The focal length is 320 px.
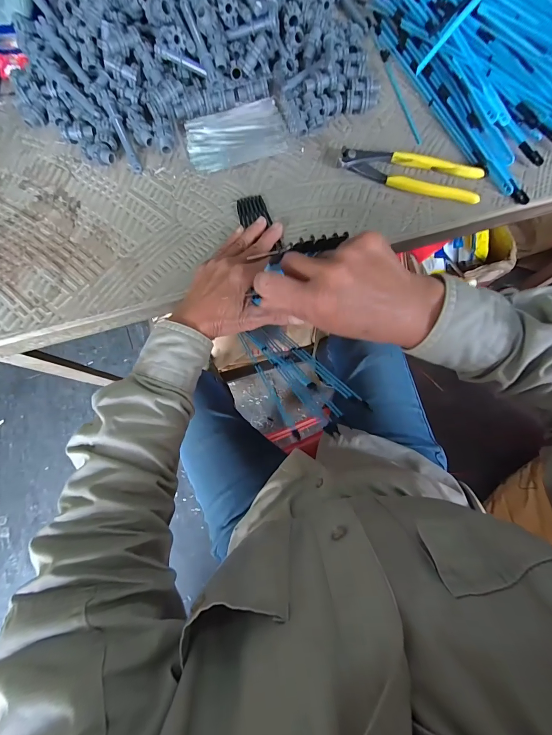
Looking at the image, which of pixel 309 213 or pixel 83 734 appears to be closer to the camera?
pixel 83 734

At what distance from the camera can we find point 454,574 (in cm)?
18.4

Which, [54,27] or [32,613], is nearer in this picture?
[32,613]

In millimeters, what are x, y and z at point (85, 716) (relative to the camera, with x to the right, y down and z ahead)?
(-96, 176, 160)

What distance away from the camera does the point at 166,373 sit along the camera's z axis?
29.5 cm

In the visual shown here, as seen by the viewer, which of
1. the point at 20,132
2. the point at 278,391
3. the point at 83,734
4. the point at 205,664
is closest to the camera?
the point at 83,734

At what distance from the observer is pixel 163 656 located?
196 mm

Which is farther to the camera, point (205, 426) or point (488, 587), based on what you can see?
point (205, 426)

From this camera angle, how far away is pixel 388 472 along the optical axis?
390mm

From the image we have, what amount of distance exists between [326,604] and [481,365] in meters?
0.198

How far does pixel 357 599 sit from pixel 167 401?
8.15 inches

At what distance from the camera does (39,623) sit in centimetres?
19.9

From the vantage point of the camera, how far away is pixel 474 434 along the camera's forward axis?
3.776 ft

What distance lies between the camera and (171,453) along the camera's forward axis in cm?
29.0

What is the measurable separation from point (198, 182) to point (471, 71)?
0.345 meters

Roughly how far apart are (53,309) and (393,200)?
413 millimetres

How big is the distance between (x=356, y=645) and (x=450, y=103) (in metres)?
0.542

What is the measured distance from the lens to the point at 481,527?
210mm

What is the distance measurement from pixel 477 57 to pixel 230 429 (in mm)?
581

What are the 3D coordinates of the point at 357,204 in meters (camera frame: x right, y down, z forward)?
(0.097, -0.194, 0.379)

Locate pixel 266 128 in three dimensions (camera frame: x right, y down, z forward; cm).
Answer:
(-1.2, -30.1, 39.9)

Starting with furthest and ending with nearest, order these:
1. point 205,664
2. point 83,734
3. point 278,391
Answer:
point 278,391, point 205,664, point 83,734

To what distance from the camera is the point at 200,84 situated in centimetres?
39.4
